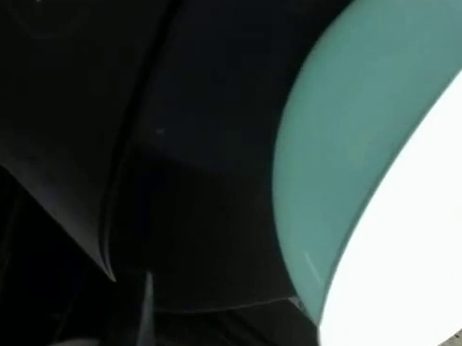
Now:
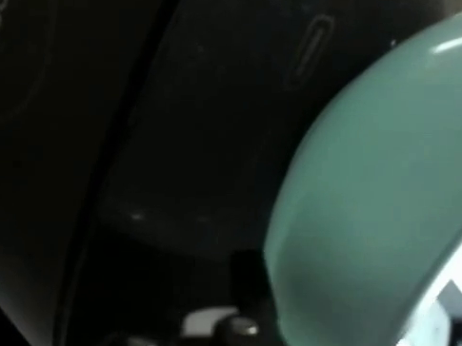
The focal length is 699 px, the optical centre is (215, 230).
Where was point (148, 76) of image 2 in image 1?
out of view
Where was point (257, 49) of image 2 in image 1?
out of view
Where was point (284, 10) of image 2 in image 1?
out of view
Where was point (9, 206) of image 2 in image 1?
[60, 111]
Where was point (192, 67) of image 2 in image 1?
out of view
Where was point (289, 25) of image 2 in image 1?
out of view
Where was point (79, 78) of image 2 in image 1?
out of view
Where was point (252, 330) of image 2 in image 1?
on the gripper
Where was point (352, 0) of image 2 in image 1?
out of view
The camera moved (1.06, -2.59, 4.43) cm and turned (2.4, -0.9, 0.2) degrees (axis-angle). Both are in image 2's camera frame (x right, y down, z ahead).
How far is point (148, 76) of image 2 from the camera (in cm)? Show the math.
Same point in image 1: out of view, so can't triangulate
Depth by eye ~ 17.2 cm
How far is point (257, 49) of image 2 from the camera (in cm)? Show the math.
Same point in image 1: out of view, so can't triangulate
Depth by eye ~ 18.5 cm
